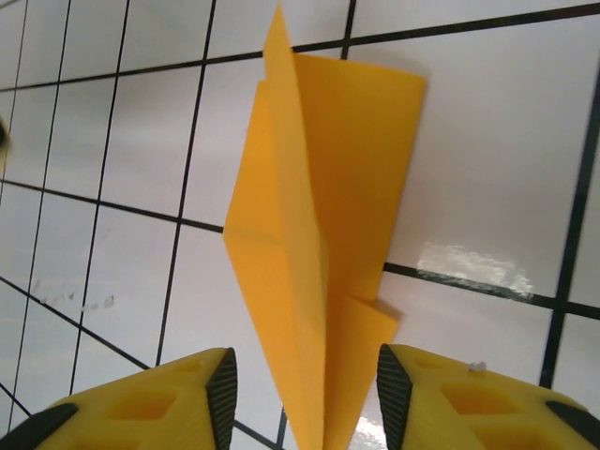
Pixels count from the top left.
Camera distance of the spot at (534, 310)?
0.127 meters
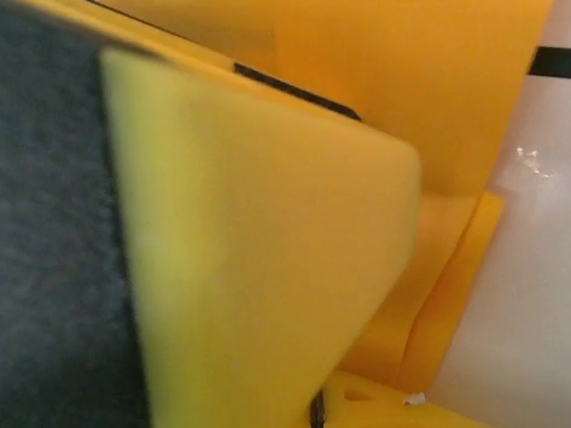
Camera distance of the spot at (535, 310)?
0.069 meters
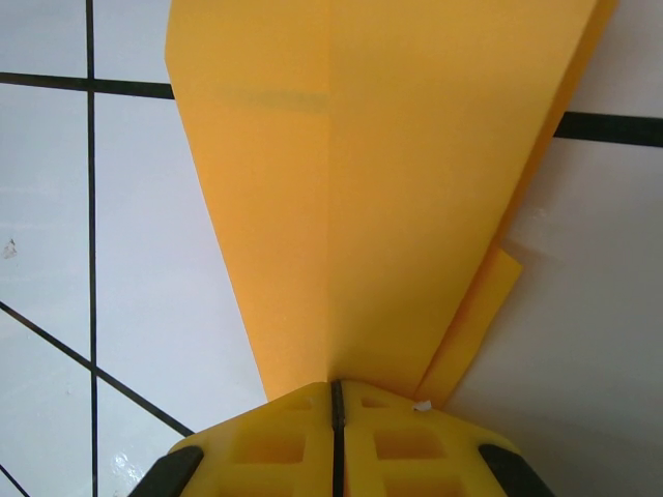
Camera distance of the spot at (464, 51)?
0.066 meters
